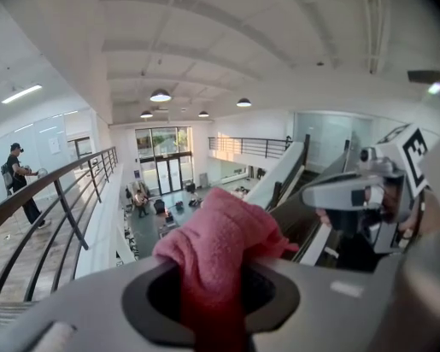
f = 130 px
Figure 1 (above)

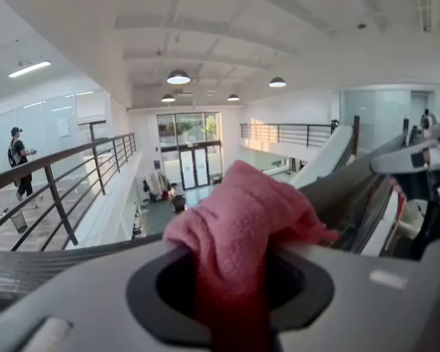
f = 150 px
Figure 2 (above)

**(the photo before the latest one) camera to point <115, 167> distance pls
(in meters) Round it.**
The distance between the lens and point <115, 167> is 4.4 meters.

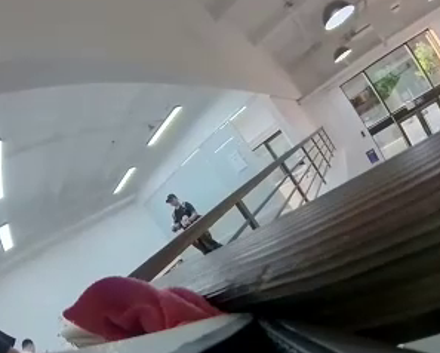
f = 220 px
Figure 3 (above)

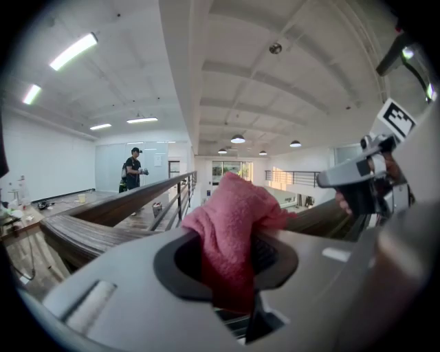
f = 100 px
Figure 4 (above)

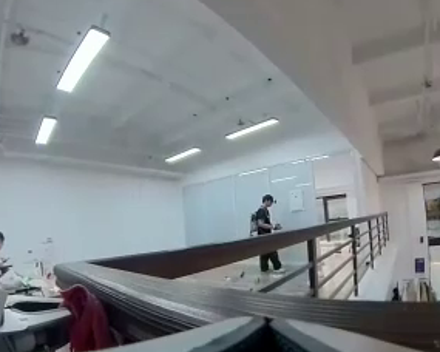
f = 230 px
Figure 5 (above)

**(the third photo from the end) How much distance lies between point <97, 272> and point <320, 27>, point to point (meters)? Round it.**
Taking depth into account, point <97, 272> and point <320, 27> are 8.8 meters apart.

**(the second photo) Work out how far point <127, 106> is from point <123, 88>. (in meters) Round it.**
Point <123, 88> lies at a distance from point <127, 106> of about 1.3 meters.

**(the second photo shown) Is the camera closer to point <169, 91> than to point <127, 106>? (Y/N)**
N

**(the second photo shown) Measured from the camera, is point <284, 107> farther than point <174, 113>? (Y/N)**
N

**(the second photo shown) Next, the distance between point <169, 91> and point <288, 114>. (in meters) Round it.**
Point <288, 114> lies at a distance from point <169, 91> of about 5.5 meters.

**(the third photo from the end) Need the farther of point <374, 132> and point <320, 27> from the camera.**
For point <374, 132> versus point <320, 27>, the deeper object is point <374, 132>.

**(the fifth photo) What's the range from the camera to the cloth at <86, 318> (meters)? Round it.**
The distance between the lens and the cloth at <86, 318> is 0.2 meters.

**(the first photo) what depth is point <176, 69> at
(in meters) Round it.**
Along the camera's viewing axis, point <176, 69> is 3.6 meters out.

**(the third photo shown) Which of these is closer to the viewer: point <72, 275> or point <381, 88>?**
Of point <381, 88> and point <72, 275>, the one nearer the lens is point <72, 275>.

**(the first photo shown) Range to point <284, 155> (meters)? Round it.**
The distance between the lens and point <284, 155> is 3.6 meters.

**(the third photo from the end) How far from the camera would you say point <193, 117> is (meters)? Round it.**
Point <193, 117> is at a depth of 5.6 meters.

